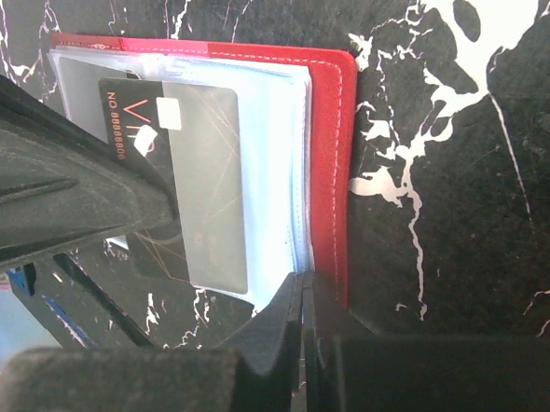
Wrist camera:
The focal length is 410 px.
Robot self-check: advance 4.4 in in gripper direction; still short of the dark card located at column 171, row 120? (yes/no) no
Relative to the gripper, is the dark card located at column 171, row 120 on the left? (yes/no) yes
How far off is the small red stitched folding wallet located at column 331, row 65 from the hand's fingertips (inches)? Digits only. 2.9
